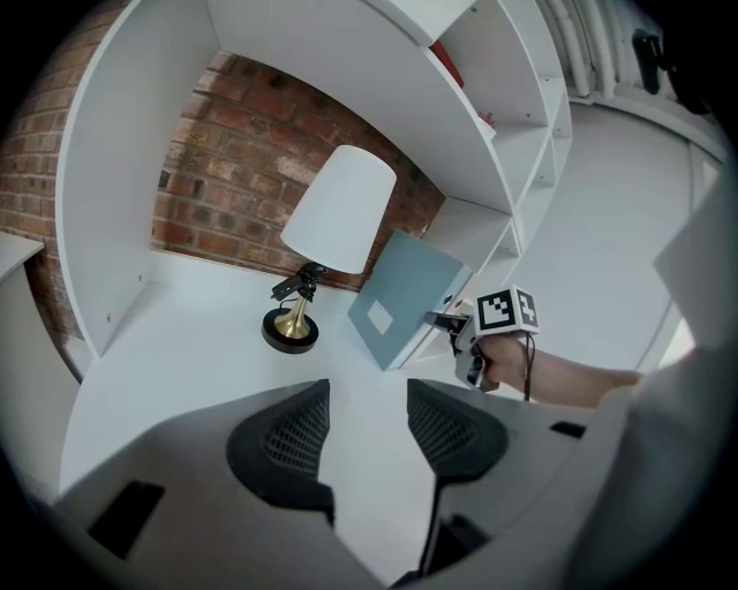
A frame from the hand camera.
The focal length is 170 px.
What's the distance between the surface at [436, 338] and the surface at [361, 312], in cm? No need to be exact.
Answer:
about 40 centimeters
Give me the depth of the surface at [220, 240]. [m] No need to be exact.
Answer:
about 0.35 meters
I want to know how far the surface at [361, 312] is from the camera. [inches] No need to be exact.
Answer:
about 21 inches
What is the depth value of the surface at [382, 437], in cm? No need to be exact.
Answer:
about 27 centimeters
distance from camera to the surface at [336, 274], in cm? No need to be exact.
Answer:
about 58 centimeters
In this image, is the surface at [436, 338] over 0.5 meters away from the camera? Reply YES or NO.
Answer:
YES
